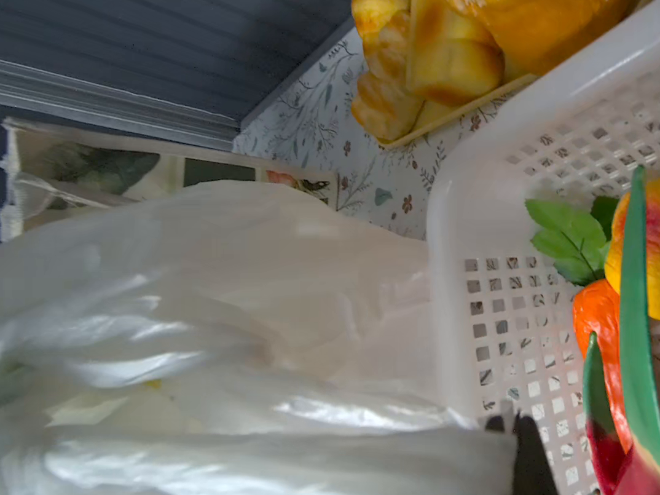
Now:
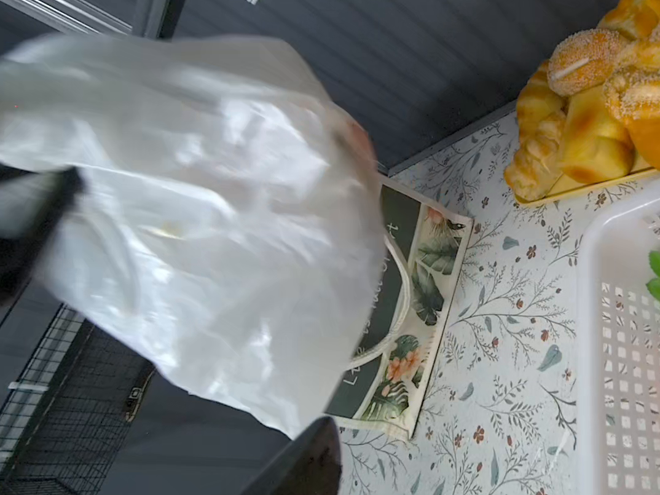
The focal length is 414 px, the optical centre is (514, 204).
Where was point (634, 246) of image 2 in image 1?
[500, 198]
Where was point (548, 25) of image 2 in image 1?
out of view
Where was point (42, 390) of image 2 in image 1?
out of view
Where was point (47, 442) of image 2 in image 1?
out of view
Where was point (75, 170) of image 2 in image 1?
out of view
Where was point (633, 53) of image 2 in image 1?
out of view
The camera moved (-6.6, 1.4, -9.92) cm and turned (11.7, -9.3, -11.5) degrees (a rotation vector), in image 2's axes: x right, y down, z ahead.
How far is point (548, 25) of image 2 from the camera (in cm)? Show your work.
In image 1: out of view, so can't triangulate
Depth ≈ 57.2 cm
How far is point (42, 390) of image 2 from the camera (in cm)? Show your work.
In image 1: out of view, so can't triangulate
Depth ≈ 55.7 cm
